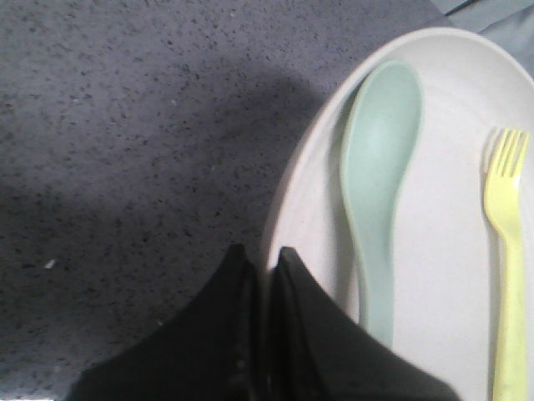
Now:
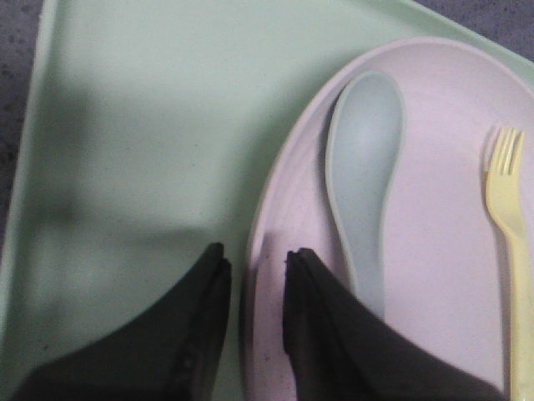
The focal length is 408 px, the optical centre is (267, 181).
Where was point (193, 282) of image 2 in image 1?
on the gripper
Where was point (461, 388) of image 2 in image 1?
on the gripper
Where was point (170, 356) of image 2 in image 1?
on the gripper
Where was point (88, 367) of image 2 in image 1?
on the gripper
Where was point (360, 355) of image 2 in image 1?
on the gripper
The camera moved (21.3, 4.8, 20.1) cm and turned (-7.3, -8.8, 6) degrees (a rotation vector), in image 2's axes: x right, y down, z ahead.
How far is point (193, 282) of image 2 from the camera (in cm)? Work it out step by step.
Match in image 1: it moves with the camera, so can't triangulate
Estimated depth ≈ 9.6 cm
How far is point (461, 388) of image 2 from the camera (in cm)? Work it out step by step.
Match in image 1: it moves with the camera, so can't triangulate
Estimated depth ≈ 6.1 cm
